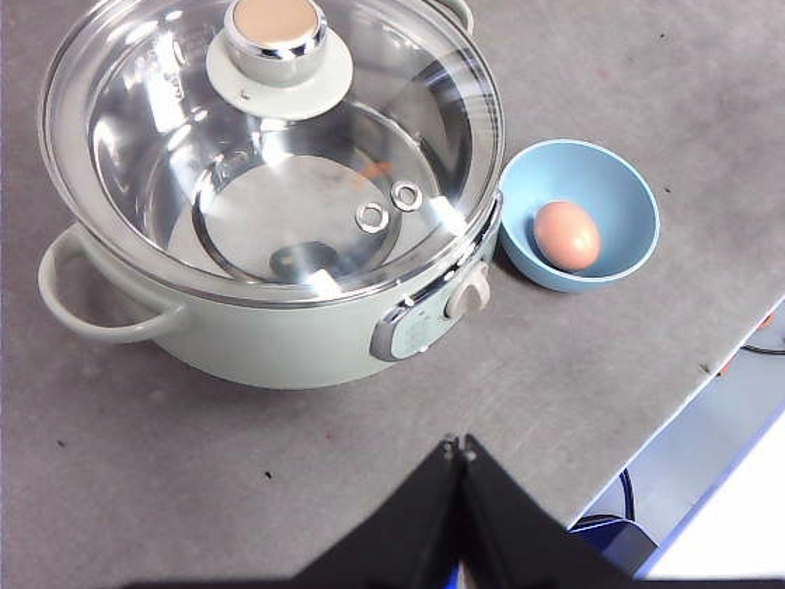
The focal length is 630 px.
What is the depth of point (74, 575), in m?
0.364
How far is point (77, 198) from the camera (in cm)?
30.8
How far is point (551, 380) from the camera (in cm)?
45.5
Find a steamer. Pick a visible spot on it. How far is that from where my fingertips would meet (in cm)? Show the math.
Where the fingertips would meet: at (458, 456), depth ≈ 13.3 cm
Steamer: at (281, 341), depth ≈ 32.8 cm
Ahead = object depth − fingertip depth = 32.8 − 13.3 = 19.5 cm
Right of the fingertips ≈ -9.1 cm
Down from the fingertips ≈ -2.0 cm
Total distance = √(ahead² + right² + down²) = √(19.5² + (-9.1)² + (-2.0)²) = 21.6 cm
